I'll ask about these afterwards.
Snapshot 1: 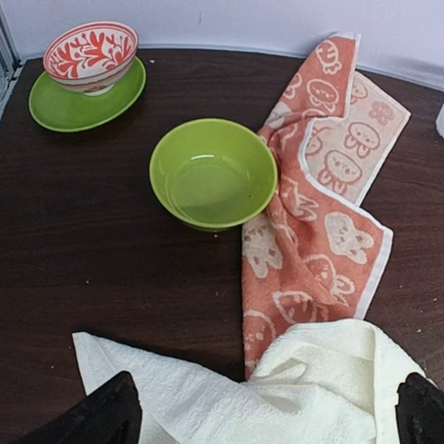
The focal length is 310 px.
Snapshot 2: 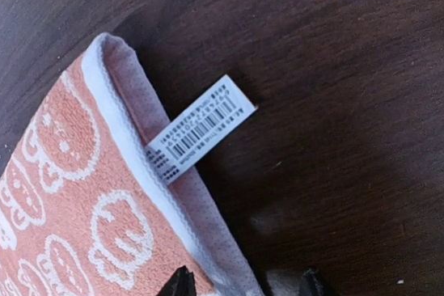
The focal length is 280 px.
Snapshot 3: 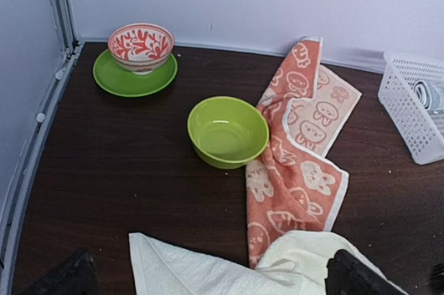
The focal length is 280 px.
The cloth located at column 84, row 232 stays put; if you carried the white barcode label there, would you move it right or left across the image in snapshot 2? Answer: Left.
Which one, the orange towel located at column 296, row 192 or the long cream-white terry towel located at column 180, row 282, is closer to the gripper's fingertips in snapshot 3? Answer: The long cream-white terry towel.
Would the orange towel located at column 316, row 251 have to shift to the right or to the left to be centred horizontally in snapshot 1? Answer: Left.
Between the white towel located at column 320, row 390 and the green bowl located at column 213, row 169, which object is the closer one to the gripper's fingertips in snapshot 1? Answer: The white towel.
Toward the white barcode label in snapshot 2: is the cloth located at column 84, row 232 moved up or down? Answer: Up.
